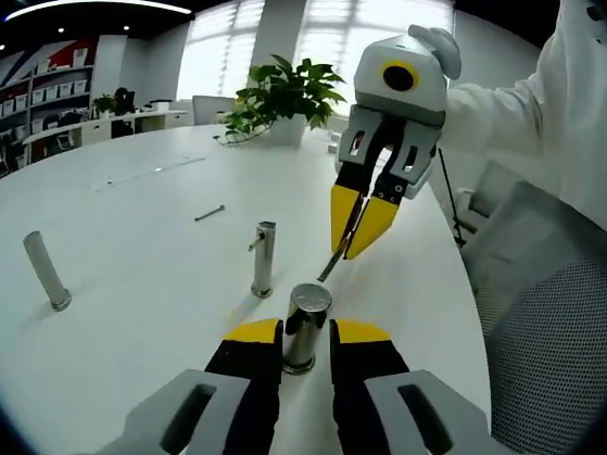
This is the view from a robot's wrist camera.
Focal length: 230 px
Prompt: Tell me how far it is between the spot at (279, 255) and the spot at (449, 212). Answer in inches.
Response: 97 inches.

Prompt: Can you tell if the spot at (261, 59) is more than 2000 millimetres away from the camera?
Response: Yes.

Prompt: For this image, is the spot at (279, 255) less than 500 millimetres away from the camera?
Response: Yes.

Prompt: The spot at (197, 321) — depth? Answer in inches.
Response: 6 inches.

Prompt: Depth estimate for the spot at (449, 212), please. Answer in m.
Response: 2.11 metres.

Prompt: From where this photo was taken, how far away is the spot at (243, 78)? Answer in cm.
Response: 272 centimetres.

